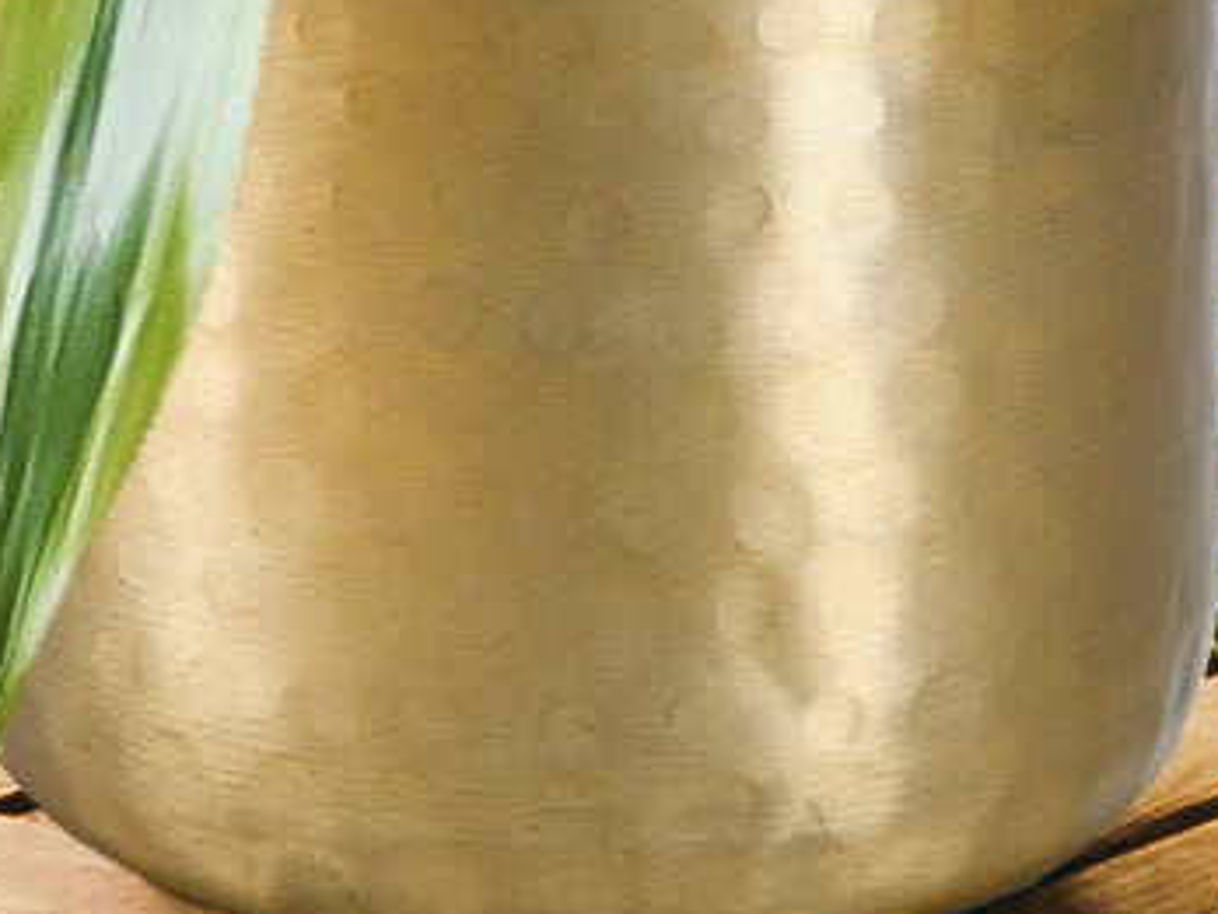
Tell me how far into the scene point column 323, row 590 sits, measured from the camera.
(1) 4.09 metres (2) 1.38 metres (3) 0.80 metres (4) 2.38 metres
2
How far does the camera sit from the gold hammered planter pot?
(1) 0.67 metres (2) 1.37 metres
2
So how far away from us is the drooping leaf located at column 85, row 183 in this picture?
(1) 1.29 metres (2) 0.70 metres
1
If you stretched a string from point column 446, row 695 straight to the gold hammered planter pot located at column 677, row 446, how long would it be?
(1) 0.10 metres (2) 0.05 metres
2
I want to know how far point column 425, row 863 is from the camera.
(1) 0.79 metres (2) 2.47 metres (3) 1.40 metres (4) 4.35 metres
3
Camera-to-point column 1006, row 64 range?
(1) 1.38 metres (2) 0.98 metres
1
